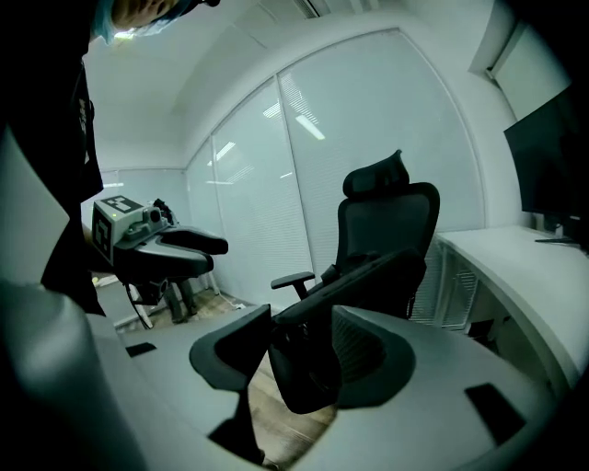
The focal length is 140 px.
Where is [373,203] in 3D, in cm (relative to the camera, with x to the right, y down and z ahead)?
(35.9, -15.2, 58.8)

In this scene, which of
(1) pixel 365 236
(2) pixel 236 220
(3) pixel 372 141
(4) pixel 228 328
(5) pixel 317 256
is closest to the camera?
(4) pixel 228 328

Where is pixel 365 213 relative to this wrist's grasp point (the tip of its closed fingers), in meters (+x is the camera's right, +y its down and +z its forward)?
(0.349, -0.164, 0.526)

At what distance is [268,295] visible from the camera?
59.07 inches

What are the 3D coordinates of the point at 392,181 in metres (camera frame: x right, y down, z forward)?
(0.380, -0.216, 0.462)

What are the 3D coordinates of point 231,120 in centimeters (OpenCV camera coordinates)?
(-77.7, -140.9, 129.7)

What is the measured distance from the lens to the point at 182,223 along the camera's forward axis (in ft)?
7.183

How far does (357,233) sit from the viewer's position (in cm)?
67.8

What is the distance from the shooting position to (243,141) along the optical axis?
1.243 metres

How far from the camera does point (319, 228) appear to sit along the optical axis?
3.305 feet

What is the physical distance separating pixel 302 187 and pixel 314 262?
59.4 centimetres

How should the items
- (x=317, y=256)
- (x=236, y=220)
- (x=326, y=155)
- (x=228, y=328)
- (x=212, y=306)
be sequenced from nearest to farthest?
(x=228, y=328), (x=326, y=155), (x=317, y=256), (x=236, y=220), (x=212, y=306)

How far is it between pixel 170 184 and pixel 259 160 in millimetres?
2246

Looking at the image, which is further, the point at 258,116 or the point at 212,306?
the point at 212,306

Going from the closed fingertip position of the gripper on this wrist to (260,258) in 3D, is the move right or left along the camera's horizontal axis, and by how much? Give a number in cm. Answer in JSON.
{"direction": "left", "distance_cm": 35.8}

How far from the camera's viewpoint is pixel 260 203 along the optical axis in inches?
49.58

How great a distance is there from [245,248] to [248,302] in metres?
0.818

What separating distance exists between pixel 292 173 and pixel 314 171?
0.610 feet

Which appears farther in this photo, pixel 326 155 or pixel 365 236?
pixel 326 155

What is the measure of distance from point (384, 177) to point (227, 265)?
6.609 ft

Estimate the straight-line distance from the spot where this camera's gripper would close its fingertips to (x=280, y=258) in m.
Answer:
1.184

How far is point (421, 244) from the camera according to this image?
36.4cm

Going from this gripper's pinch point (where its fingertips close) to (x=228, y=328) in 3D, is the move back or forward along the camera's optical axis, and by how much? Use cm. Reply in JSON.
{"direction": "back", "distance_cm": 4.0}

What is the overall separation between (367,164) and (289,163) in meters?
0.579

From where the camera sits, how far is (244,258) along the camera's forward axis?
1.584 metres

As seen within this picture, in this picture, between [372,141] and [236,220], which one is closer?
[372,141]

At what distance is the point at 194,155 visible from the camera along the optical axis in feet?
6.276
